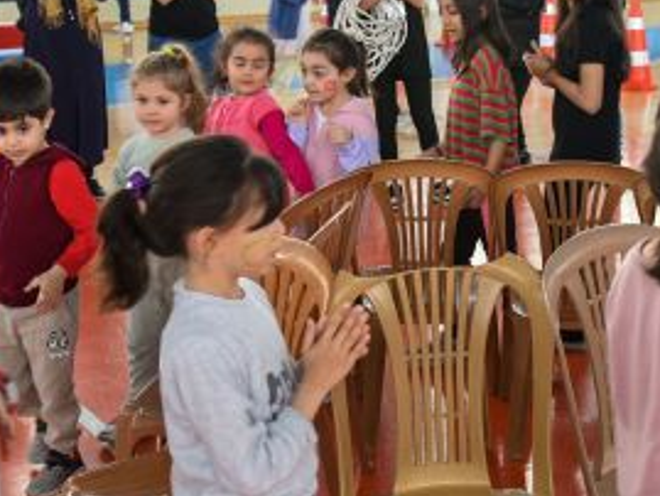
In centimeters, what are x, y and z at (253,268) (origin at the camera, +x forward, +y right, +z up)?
(205, -13, -3)

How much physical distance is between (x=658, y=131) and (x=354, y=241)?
1677 millimetres

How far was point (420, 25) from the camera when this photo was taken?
6.72 meters

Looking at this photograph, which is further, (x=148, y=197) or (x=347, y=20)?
(x=347, y=20)

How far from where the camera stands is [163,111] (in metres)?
3.55

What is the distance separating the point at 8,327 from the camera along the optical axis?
351 centimetres

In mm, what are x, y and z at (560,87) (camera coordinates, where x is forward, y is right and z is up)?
(4226, 802, 559)

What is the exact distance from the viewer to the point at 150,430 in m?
3.00

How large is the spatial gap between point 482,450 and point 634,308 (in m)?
0.80

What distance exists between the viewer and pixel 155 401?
9.99 feet

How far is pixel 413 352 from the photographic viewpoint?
2.59 m

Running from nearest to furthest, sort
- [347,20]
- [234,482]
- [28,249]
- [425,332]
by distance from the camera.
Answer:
[234,482], [425,332], [28,249], [347,20]

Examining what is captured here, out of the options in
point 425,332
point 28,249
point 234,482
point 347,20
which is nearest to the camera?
point 234,482

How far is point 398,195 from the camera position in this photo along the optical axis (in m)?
3.75

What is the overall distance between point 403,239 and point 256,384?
6.32 feet

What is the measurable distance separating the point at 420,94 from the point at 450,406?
4278 millimetres

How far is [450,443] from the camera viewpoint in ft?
8.60

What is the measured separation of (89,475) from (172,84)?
1.30m

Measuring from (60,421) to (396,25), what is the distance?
298cm

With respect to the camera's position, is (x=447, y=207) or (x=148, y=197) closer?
(x=148, y=197)

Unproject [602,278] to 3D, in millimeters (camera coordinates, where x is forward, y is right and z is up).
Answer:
(2876, 645, -73)

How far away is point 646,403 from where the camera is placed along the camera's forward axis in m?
1.90

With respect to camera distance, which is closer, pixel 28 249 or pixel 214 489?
pixel 214 489
